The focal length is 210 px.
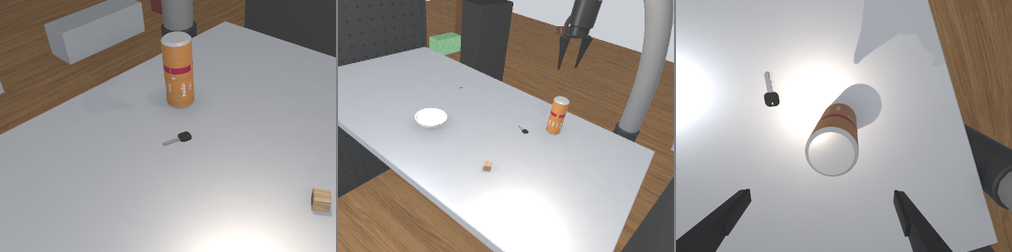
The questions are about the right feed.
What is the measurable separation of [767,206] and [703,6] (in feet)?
1.06

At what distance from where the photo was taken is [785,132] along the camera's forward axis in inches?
13.61

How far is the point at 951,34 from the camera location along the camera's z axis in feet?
3.15

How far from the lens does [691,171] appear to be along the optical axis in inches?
14.63

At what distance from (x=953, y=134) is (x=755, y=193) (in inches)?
13.72

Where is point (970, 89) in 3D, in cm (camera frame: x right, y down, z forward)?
(60.9, -17.5, 102.3)

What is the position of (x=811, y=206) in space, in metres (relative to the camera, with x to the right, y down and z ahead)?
(-0.059, 0.143, 0.383)

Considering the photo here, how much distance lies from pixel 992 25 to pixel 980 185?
2.978ft

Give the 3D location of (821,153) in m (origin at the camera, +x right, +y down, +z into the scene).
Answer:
(-0.022, 0.026, 0.208)

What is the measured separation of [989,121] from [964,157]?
0.90 m

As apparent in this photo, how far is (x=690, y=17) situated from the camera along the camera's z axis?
0.997 feet

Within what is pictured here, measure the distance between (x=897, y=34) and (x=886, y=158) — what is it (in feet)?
0.62

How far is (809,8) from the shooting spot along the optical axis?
294 mm

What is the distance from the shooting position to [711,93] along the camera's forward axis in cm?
33.3

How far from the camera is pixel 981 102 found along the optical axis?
1.04 metres

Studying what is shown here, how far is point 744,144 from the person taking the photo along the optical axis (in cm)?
35.4

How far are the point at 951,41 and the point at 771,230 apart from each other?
102.2 centimetres

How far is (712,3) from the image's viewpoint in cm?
29.8
